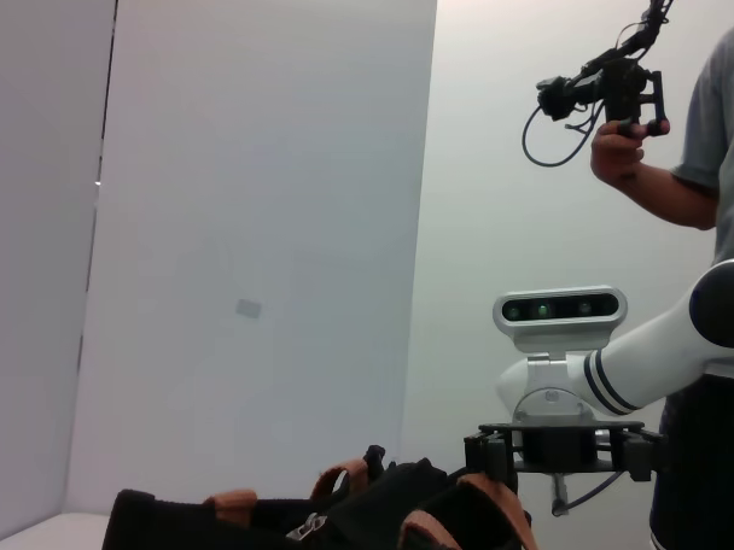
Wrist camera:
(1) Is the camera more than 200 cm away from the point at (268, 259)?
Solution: no
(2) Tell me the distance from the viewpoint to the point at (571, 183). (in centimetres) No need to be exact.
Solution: approximately 145 cm
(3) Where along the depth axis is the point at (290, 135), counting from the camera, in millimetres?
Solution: approximately 880 mm
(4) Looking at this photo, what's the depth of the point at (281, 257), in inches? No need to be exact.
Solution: approximately 34 in
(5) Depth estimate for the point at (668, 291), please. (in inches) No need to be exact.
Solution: approximately 56 in
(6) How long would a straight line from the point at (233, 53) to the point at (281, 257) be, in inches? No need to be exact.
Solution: approximately 10 in
